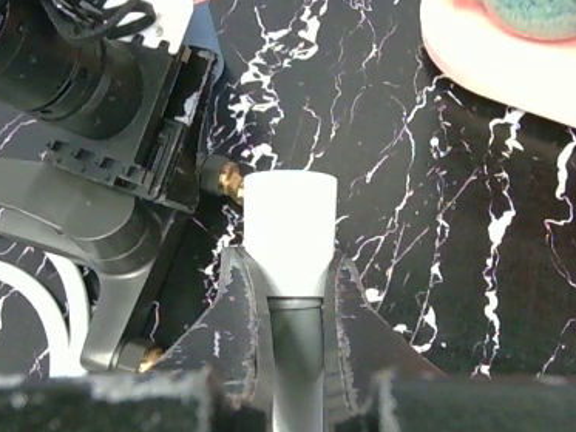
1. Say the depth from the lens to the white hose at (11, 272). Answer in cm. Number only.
46.9
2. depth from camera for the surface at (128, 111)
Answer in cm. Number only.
34.7
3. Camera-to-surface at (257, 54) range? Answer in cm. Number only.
53.7
